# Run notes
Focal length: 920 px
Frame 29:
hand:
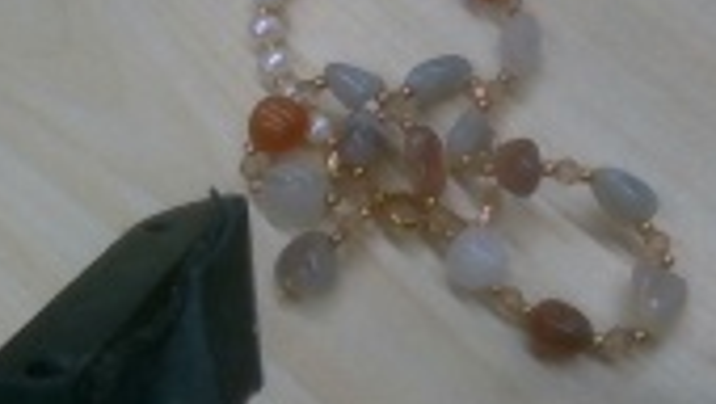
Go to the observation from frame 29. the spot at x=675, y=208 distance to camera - 5.4 inches
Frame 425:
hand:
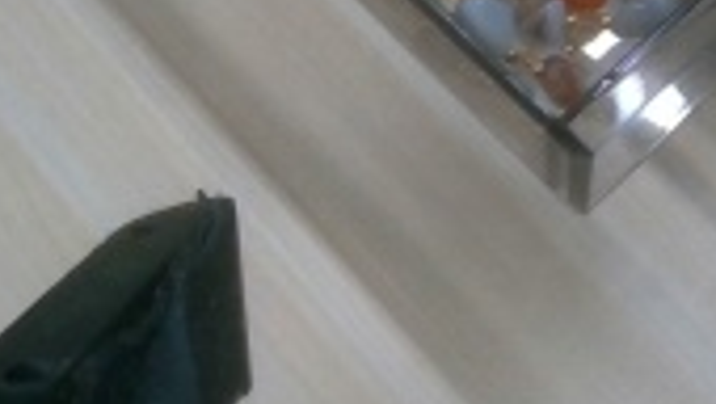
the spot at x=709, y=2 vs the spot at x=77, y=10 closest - the spot at x=709, y=2
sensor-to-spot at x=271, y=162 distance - 8.9 inches
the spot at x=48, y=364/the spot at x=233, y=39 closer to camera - the spot at x=48, y=364
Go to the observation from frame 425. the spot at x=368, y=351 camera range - 8.2 inches
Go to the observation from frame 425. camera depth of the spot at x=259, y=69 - 9.2 inches
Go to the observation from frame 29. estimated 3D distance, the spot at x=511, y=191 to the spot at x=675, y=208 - 1.0 inches
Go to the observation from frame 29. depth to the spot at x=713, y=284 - 5.2 inches
